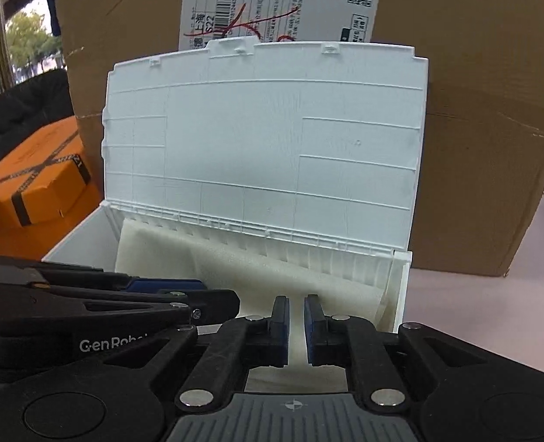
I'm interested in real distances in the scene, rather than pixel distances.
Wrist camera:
**need distance the spot at (395, 371) to the spot at (460, 307)
A rough figure will do. Tell me briefly.**
It comes to 8 inches.

**Estimate, in the real 3D scene, the distance from the spot at (539, 59) to the spot at (432, 173). A rough figure will do. Tell me briefly.**
~4 inches

**Tell me the distance from the viewpoint to the spot at (460, 307). A rough figure will do. Tell me briefly.**
9 inches from the camera.

**How far off is the spot at (432, 173) from whoever took this picture? A rough figure will do. Tell me briefly.**
Roughly 8 inches.

**From the camera, how far is the spot at (250, 349)? A rough figure will do. Tell me briefly.**
It's roughly 4 inches from the lens.

**Please report the distance between the lens and the spot at (539, 59). A rough figure will do. Tell me briefly.**
I'd estimate 5 inches.

**Determine the distance from the spot at (250, 349) to the spot at (17, 195). A rough figure will do. Tell me briefly.**
Approximately 11 inches.

